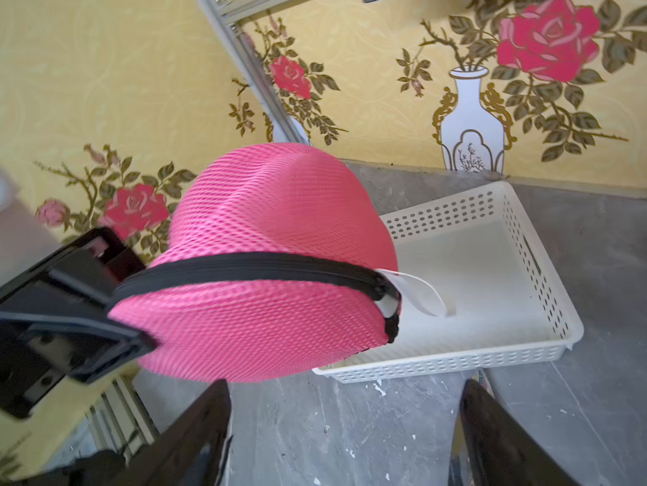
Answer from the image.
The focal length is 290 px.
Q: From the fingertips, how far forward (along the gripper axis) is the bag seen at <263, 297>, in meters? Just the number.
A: 0.048
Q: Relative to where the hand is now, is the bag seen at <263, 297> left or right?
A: left
